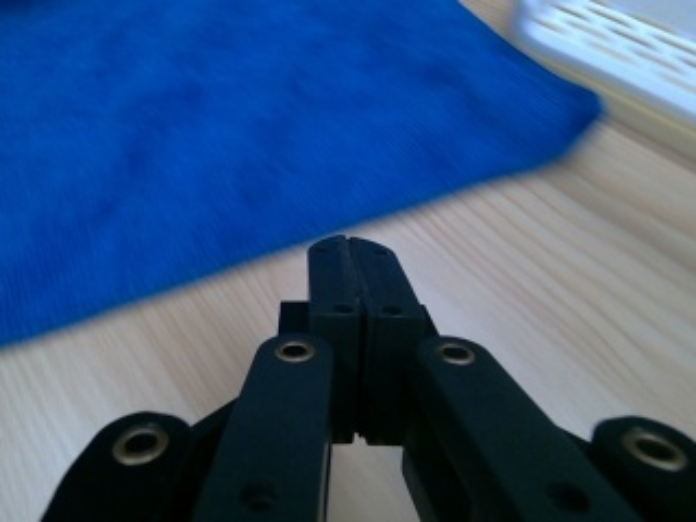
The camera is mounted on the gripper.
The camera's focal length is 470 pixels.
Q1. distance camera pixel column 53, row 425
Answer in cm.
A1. 12.2 centimetres

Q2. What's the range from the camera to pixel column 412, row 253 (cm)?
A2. 16.0 centimetres

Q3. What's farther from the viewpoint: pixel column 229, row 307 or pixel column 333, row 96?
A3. pixel column 333, row 96

